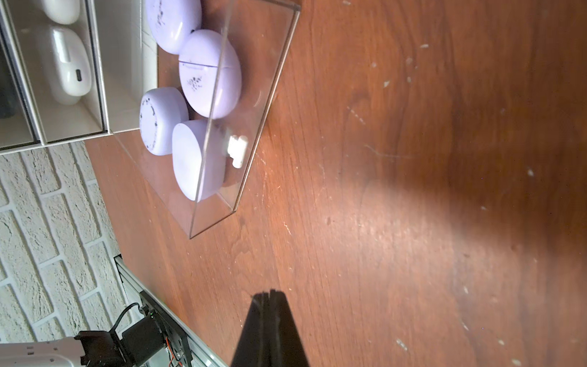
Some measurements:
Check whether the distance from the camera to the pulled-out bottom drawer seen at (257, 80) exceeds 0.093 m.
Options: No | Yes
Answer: Yes
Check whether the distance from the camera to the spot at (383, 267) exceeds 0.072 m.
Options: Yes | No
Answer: Yes
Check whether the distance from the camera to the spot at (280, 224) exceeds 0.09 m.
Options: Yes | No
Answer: Yes
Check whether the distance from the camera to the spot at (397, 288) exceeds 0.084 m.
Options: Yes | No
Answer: Yes
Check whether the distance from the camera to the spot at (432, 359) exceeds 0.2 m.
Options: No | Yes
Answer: No
